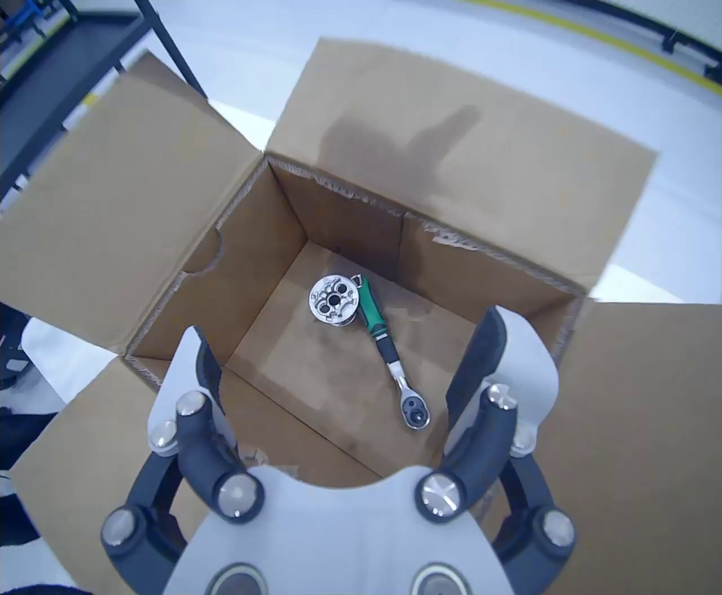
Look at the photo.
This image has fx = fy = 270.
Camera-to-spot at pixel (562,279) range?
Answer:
19.5cm
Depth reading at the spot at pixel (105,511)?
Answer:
17.4cm
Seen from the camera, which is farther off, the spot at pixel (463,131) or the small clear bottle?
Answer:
no small clear bottle in view
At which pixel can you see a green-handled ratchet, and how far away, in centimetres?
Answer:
(389,349), 32.9cm
